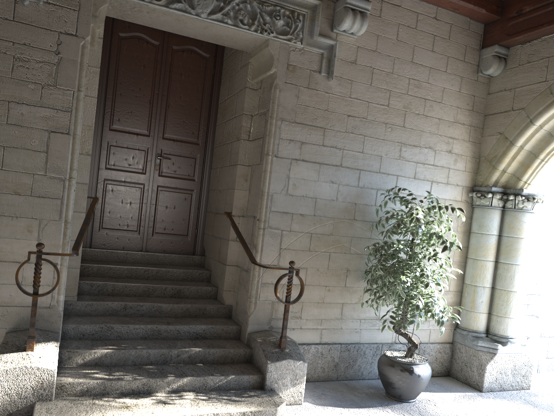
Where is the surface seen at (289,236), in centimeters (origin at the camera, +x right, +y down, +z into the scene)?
(9, 5, 364)

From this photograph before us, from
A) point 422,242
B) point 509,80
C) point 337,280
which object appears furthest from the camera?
point 509,80

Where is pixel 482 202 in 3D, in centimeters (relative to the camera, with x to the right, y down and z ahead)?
(180, -25, 419)

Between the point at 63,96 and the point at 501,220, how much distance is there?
3597 mm

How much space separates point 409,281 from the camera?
3.61 metres

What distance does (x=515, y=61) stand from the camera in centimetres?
406

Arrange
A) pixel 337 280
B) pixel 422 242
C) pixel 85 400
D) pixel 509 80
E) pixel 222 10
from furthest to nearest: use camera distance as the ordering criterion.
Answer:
pixel 509 80 > pixel 337 280 > pixel 422 242 > pixel 222 10 > pixel 85 400

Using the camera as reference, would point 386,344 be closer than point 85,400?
No

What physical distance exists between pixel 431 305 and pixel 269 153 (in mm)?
1577

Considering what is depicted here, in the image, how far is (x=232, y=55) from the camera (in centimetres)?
426

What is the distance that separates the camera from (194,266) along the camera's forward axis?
4499 mm

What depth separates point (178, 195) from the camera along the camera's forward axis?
4478 mm

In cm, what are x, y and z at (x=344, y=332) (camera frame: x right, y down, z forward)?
(55, 83, 391)

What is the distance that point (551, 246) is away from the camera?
15.8ft

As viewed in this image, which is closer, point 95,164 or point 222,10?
point 222,10

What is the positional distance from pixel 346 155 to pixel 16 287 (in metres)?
2.49

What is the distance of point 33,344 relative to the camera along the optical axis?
8.88ft

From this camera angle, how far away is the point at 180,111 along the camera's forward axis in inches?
174

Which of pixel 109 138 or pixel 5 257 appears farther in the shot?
pixel 109 138

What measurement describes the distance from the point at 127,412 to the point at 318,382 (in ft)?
5.42

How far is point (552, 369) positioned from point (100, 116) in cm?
502

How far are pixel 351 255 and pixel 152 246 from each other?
1.83 meters

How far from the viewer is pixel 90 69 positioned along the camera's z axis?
3356 millimetres
